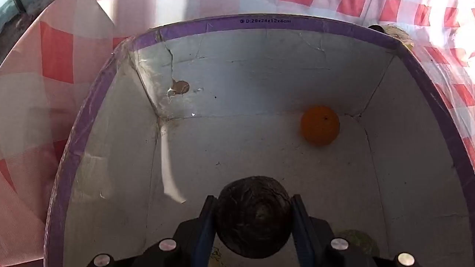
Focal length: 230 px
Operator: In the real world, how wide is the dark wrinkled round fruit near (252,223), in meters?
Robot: 0.035 m wide.
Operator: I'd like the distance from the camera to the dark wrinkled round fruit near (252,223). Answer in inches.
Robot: Estimated at 3.9 in.
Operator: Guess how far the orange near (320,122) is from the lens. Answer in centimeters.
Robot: 21.4 cm from the camera.
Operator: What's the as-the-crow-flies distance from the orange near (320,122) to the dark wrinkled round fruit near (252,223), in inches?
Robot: My estimate is 5.7 in.
